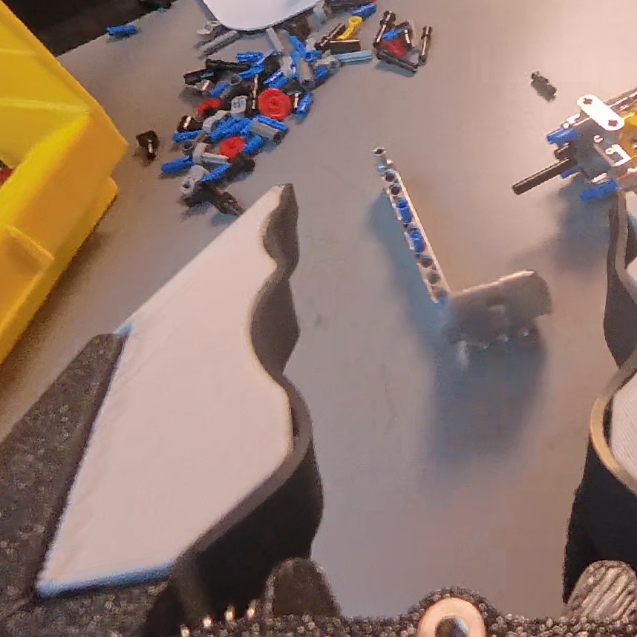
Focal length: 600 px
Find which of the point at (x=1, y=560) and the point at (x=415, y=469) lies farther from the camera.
the point at (x=415, y=469)
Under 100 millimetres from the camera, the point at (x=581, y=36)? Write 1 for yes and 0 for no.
0
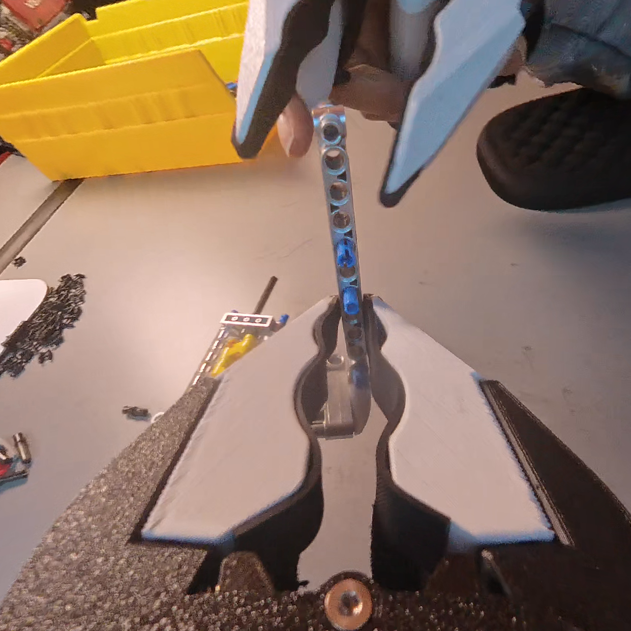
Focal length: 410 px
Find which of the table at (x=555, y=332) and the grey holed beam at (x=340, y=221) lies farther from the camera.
the table
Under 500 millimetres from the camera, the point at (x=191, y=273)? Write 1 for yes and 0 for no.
1
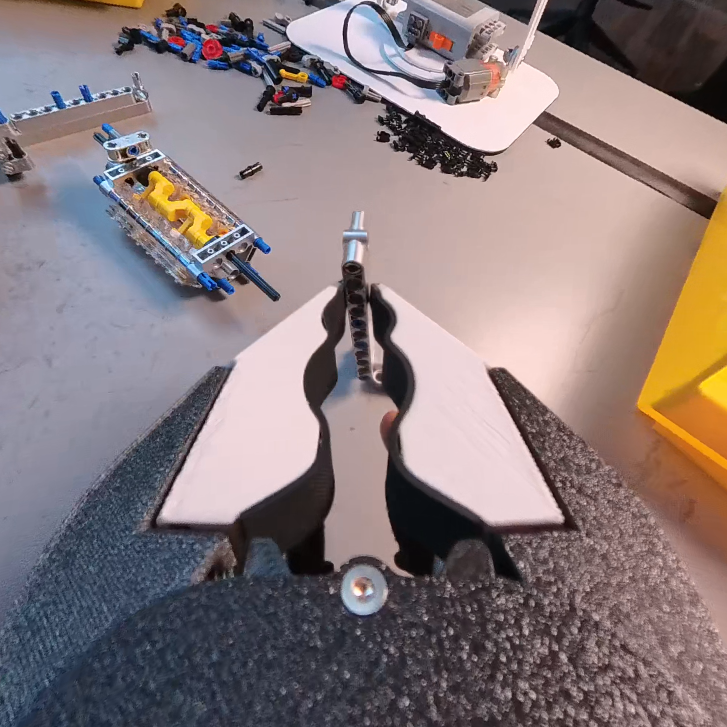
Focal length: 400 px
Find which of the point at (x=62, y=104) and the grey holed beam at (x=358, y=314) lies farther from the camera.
the point at (x=62, y=104)
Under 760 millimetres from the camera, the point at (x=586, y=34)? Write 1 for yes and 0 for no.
0
